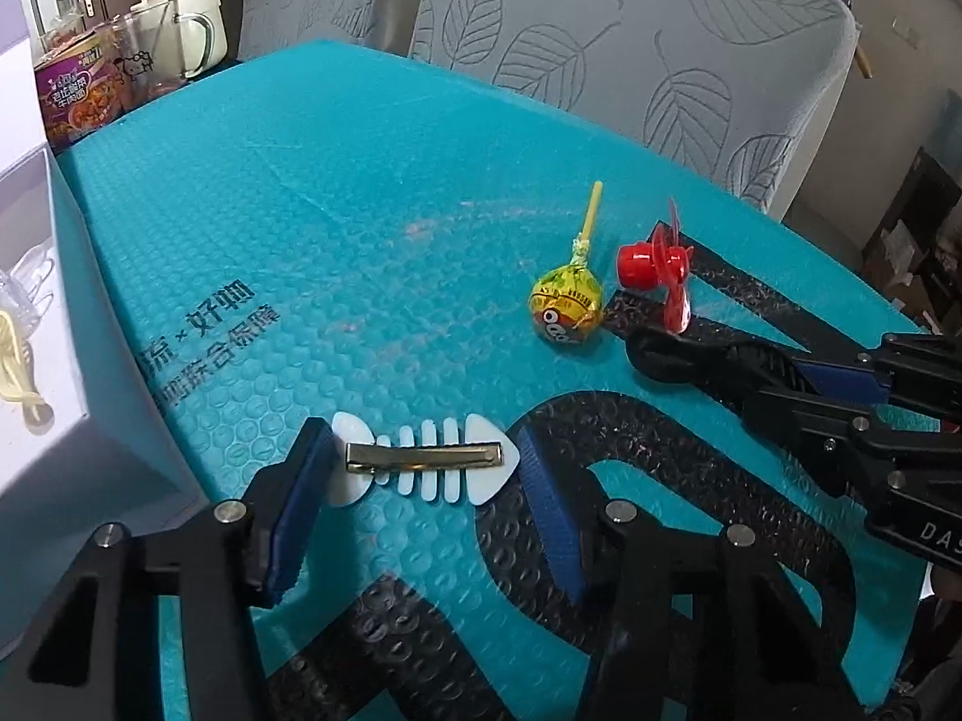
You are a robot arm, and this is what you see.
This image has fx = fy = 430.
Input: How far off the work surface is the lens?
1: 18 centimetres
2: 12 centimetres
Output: 2
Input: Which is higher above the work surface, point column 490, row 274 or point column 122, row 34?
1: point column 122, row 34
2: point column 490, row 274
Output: 1
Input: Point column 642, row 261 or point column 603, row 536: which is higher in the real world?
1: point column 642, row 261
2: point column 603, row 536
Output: 2
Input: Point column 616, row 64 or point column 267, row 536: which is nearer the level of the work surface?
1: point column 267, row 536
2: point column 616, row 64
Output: 2
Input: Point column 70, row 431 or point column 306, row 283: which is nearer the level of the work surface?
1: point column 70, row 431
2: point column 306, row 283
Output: 2
